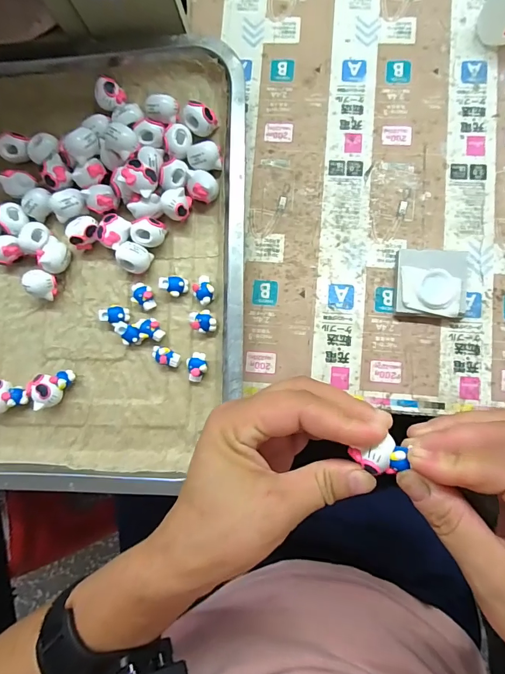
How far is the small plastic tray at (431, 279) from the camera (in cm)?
29.3
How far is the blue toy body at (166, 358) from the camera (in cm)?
29.9
